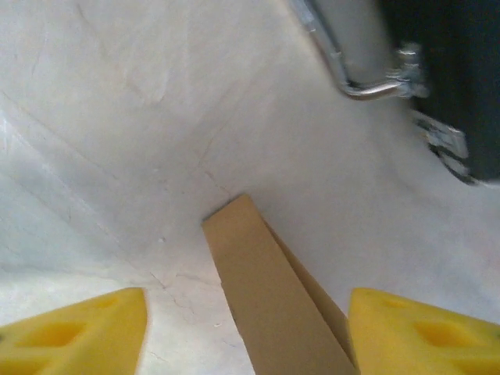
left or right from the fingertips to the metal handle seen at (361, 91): Right
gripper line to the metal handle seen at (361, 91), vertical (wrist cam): 4.3 cm up
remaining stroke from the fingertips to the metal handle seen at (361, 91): 12.8 cm
